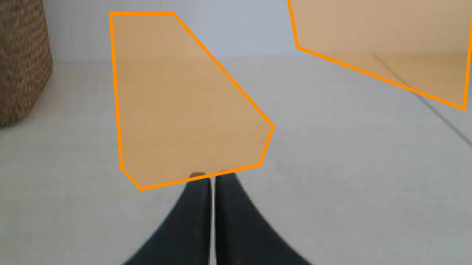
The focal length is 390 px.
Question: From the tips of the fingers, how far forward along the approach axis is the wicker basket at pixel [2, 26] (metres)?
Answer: approximately 0.36 meters

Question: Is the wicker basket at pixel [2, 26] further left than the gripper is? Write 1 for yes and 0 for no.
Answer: 1

